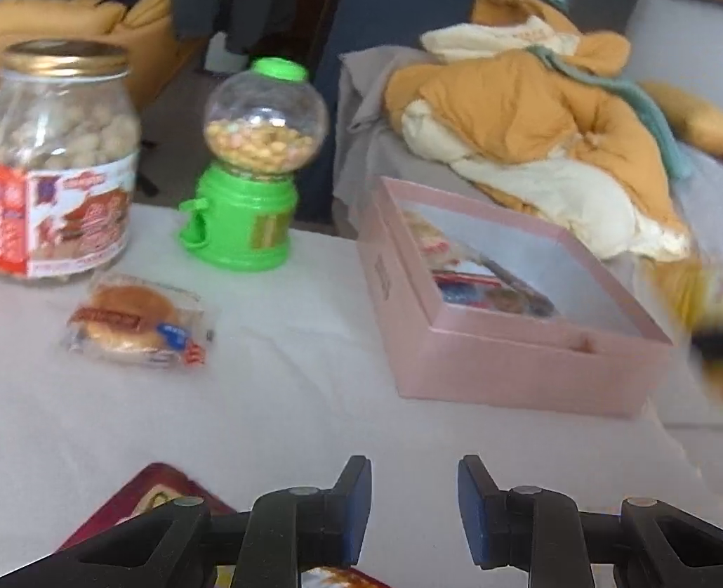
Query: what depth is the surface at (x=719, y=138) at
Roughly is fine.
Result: approx. 1010 millimetres
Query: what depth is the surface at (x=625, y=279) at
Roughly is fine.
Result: approx. 815 millimetres
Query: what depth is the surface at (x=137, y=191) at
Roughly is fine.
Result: approx. 1590 millimetres
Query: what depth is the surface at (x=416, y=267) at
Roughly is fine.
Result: approx. 317 millimetres
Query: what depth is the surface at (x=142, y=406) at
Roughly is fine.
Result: approx. 241 millimetres
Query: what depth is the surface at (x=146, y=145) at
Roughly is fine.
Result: approx. 1961 millimetres
